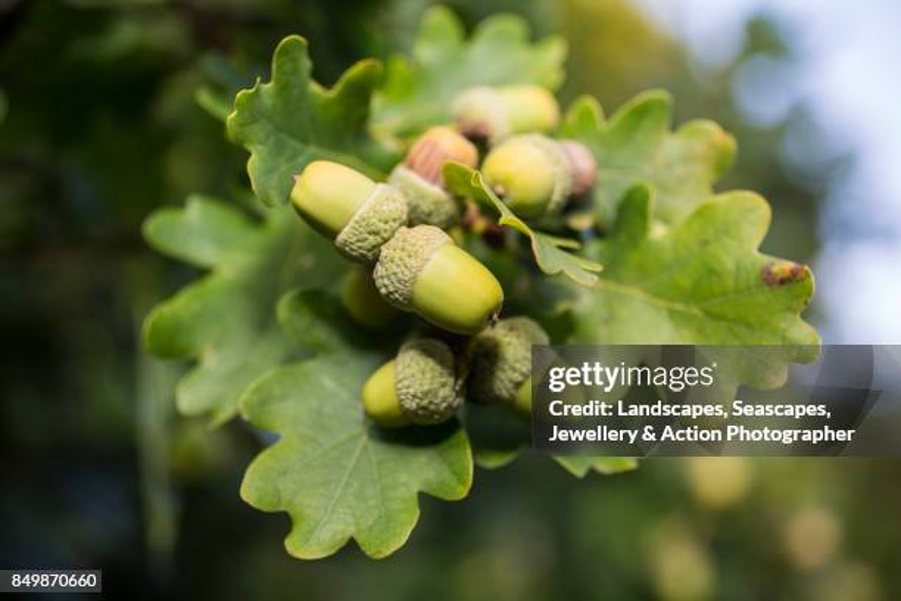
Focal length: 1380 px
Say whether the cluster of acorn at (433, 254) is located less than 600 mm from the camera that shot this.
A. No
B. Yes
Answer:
B. Yes
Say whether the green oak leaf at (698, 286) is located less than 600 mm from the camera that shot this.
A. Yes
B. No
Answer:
A. Yes
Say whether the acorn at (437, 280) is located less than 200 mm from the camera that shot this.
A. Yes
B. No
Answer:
B. No
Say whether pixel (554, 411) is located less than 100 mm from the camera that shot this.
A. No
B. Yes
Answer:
A. No
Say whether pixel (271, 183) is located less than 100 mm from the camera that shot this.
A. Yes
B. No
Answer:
B. No
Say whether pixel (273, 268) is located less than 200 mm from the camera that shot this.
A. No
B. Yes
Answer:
A. No
